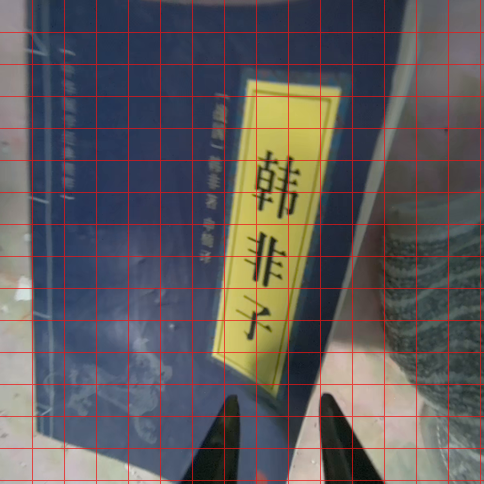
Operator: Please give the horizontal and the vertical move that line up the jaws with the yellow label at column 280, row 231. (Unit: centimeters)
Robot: Left by 0.1 cm and up by 4.8 cm.
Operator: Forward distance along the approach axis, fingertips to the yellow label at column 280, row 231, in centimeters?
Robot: 2.8 cm.
